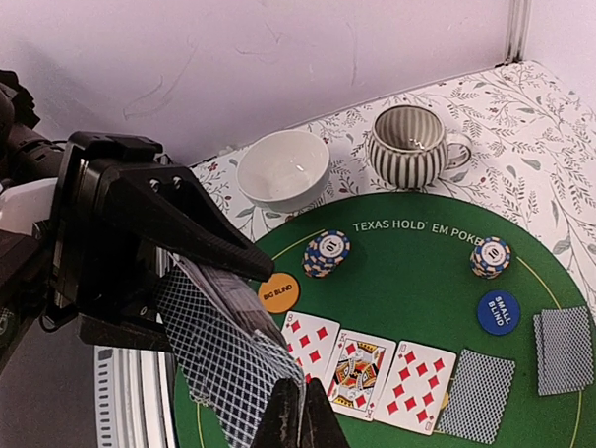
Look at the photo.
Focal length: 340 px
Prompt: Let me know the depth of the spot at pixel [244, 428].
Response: I'd say 10.0 centimetres.

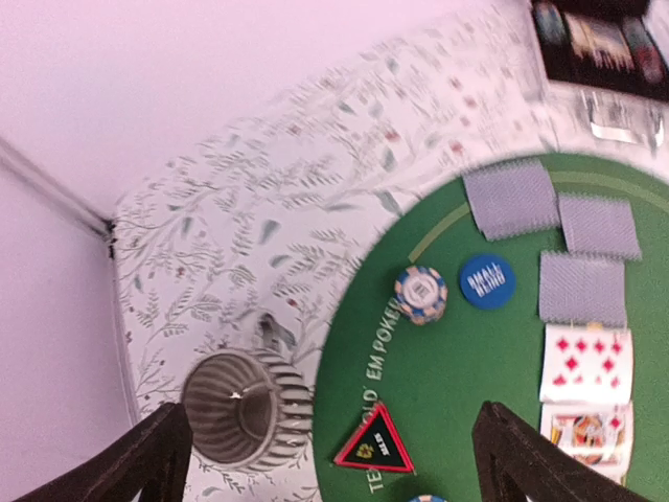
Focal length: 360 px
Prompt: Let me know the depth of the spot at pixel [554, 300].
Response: I'd say 25.5 centimetres.

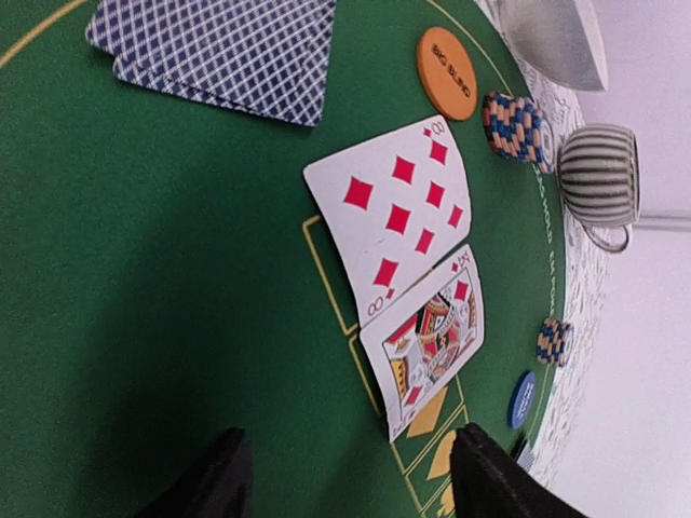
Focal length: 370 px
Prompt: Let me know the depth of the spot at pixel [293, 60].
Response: I'd say 9.9 centimetres.

